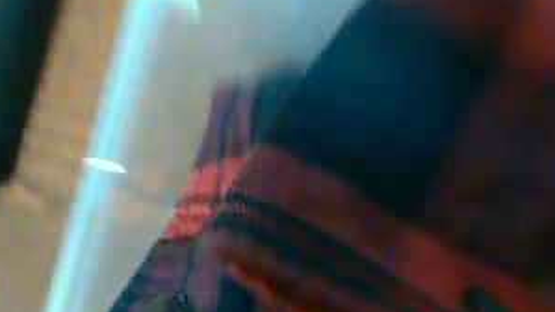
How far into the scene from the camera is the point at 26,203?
30.0 cm

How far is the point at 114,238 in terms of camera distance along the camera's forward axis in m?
0.16

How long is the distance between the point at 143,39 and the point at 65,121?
162mm

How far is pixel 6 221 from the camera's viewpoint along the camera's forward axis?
0.983 feet

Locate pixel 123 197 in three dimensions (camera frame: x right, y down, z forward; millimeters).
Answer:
(-39, 10, 157)

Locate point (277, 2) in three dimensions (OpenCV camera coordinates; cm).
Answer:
(0.0, -5.4, 21.0)

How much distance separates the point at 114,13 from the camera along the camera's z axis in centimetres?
31.3

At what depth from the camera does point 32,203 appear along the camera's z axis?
299 mm

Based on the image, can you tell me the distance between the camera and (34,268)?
293mm

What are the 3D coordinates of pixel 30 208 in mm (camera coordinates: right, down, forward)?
(-118, 25, 299)

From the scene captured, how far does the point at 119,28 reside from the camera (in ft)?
1.02

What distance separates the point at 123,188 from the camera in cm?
15.7

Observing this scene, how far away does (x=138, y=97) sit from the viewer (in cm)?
15.9
